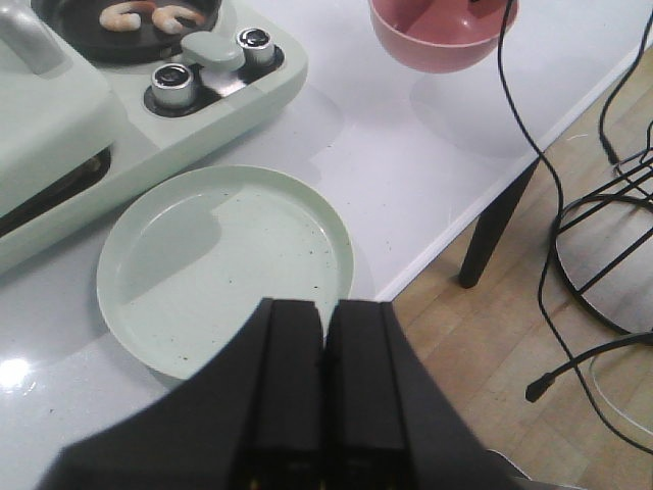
**Question:** Tell me whether point (x=400, y=82) is closer to the camera than point (x=289, y=258). True or false?
**Answer:** False

**Question:** What is the depth value of point (x=495, y=80)? Measure in centimetres.
**Answer:** 55.3 cm

**Question:** What's the z-distance of point (x=238, y=263) from the camera? Measure in centimetres.
**Answer:** 38.6 cm

**Question:** What's the distance from my viewpoint to point (x=153, y=170)? Measure in centimetres.
**Answer:** 38.5 cm

**Question:** What distance is there between point (x=236, y=44) and point (x=289, y=258)? Measure in centimetres.
**Answer:** 17.2 cm

**Question:** Give me the range from the camera to point (x=236, y=44). Measure in centimetres.
**Answer:** 39.1 cm

